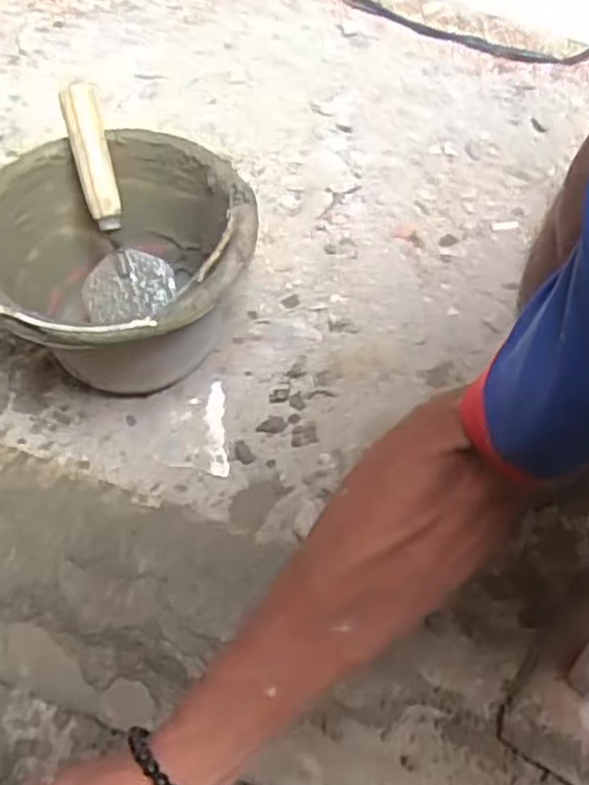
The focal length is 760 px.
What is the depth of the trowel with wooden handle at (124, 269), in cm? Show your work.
Edge pixels: (83, 82), (112, 325)
Physical span ≈ 22.7 cm
Span in pixels = √((112 - 83)² + (325 - 82)²) = 245 px
Depth = focal length × physical span / span in pixels = 760 × 22.7 / 245 = 70.4 cm
